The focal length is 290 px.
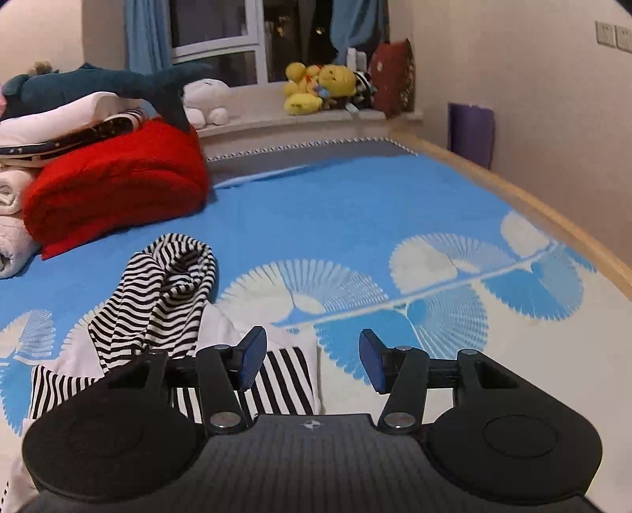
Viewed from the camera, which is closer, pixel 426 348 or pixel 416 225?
pixel 426 348

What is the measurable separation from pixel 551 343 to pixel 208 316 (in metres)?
0.511

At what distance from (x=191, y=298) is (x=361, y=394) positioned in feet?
0.965

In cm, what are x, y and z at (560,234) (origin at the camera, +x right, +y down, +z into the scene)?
(58.9, -7.0, 52.4)

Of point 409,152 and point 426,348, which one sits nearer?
point 426,348

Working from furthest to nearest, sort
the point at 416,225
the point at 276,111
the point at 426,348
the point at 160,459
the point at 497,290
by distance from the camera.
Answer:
1. the point at 276,111
2. the point at 416,225
3. the point at 497,290
4. the point at 426,348
5. the point at 160,459

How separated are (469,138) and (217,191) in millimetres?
1012

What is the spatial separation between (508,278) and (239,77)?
1980mm

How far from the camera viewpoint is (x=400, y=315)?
0.414m

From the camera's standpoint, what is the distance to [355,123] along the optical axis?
1.200m

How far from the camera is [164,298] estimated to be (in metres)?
0.424

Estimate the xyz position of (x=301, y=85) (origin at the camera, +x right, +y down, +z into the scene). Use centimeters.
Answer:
(-5.8, -82.4, 118.7)

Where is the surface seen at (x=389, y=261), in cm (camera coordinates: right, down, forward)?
(13.4, -0.6, 51.9)

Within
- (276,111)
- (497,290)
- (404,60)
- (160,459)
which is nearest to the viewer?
(160,459)

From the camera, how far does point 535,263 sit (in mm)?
478

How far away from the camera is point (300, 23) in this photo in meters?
1.516

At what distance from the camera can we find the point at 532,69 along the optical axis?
70.7cm

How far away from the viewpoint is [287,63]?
5.545 feet

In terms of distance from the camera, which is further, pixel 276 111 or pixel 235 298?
pixel 276 111

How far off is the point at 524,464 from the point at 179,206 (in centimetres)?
80.2

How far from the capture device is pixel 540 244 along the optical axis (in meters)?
0.518

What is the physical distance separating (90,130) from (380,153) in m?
1.007

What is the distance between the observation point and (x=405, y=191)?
0.763 meters
